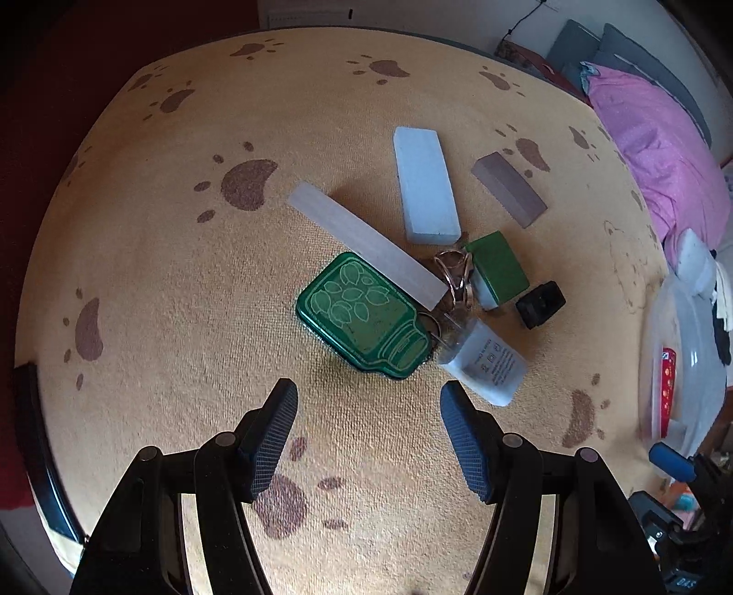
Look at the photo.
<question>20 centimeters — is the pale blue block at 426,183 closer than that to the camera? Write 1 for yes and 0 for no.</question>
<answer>1</answer>
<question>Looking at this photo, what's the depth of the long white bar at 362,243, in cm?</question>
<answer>12.9 centimeters</answer>
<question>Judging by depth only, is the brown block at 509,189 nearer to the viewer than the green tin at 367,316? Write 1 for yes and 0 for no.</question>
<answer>0</answer>
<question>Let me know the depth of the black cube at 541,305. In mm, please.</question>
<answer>143 millimeters</answer>
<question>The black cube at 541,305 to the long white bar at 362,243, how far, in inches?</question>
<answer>4.3 inches</answer>
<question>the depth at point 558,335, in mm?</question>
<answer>165 millimeters</answer>
